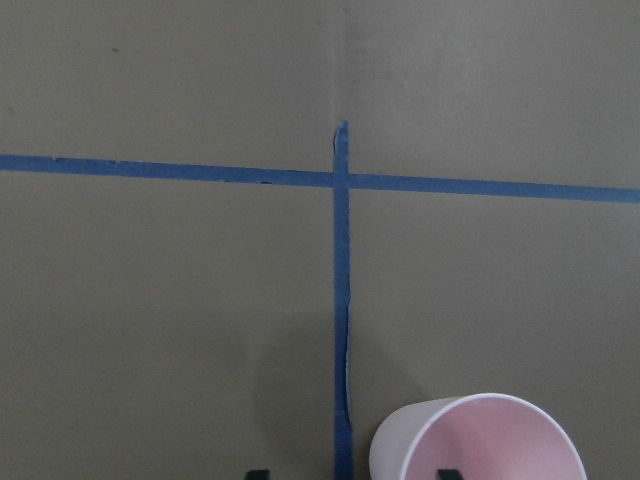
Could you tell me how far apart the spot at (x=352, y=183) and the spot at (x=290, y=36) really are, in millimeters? Around 110mm.
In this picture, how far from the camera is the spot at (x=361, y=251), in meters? Estimated at 0.278m.
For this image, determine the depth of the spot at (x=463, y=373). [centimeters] The camera is 26.8cm from the spot at (x=463, y=373).
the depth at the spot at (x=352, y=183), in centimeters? Its depth is about 28.8cm.
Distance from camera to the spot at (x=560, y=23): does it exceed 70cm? No
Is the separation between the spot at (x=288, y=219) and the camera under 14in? Yes
